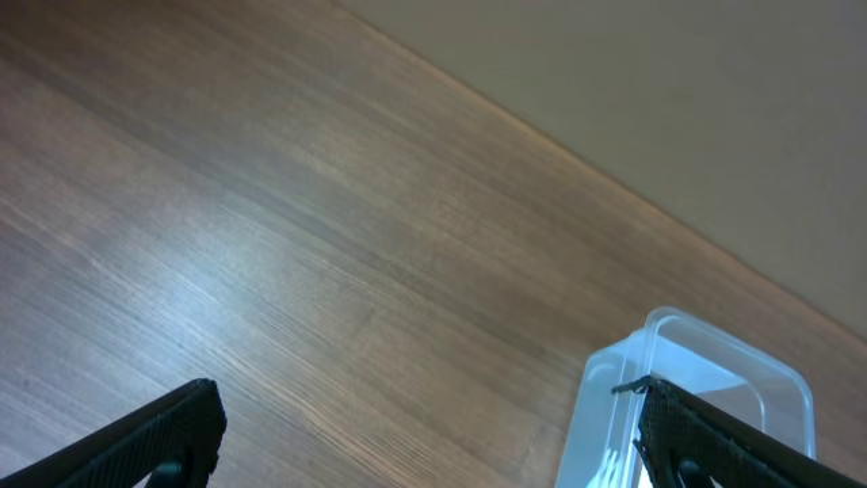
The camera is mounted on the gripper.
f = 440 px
Straight-line range from the fingertips to the container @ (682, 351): 0.321m.
